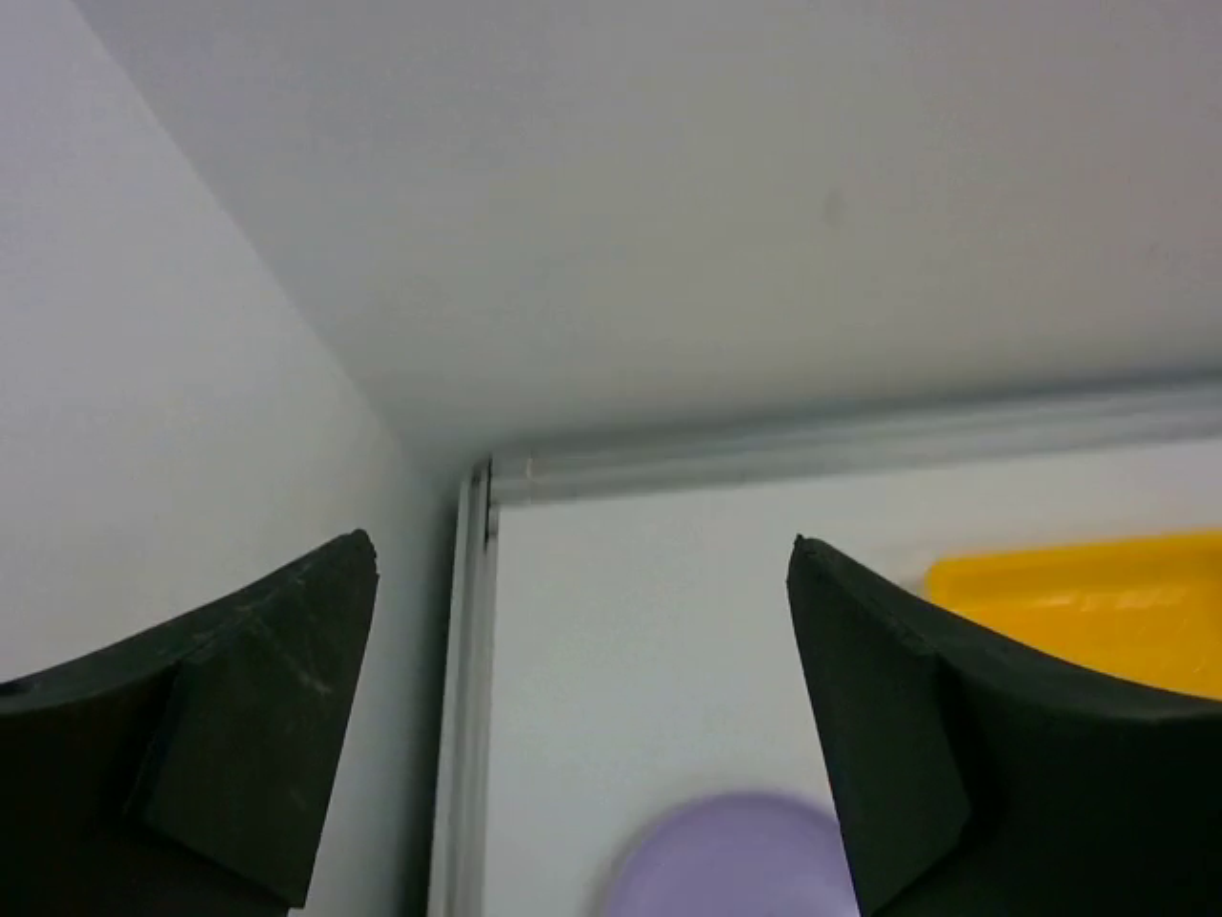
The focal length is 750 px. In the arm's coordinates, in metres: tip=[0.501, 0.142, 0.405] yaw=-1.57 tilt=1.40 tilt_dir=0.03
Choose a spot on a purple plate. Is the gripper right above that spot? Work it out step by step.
Purple plate: at (736, 854)
Going straight down, the gripper lands at: (688, 784)
Offset right in the picture ~ 0.027 m
Offset up in the picture ~ -0.041 m
Picture right, in the arm's axes = (cos(yaw), sin(yaw)) = (cos(-1.57), sin(-1.57)) = (0.001, -1.000)
Picture up, in the arm's axes = (-sin(yaw), cos(yaw)) = (1.000, 0.001)
Move = offset right * picture right + offset up * picture up = 0.027 * (0.001, -1.000) + (-0.041) * (1.000, 0.001) = (-0.041, -0.027) m
Target = tip + move = (0.501, 0.142) + (-0.041, -0.027) = (0.460, 0.115) m
Length of the move = sqrt((-0.041)**2 + (-0.027)**2) = 0.049 m
Lined up (within 0.02 m)? 0.049 >= 0.02, so no
